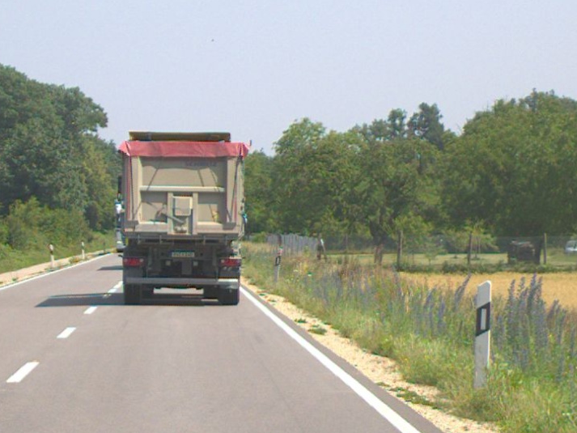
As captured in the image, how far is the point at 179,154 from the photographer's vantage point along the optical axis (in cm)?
5676

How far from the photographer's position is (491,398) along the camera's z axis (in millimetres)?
24015

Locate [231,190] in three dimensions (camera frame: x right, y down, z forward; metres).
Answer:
(-1.17, -0.53, 56.56)

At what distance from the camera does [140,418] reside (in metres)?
22.3

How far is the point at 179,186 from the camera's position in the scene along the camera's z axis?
5651 cm

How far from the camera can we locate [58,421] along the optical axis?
2193cm

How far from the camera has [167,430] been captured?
21007mm

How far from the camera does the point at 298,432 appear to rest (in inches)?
827

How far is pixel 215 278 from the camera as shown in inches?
2226

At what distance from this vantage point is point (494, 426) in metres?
22.4
